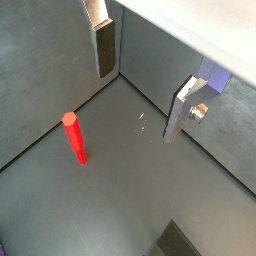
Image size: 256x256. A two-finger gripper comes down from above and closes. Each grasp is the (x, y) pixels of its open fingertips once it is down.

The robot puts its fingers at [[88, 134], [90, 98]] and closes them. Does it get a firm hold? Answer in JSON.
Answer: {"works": false, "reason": "slips"}

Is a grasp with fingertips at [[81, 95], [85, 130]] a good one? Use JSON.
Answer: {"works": false, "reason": "finger_hits_object"}

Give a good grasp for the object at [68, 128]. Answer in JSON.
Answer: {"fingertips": [[61, 141], [86, 128]]}

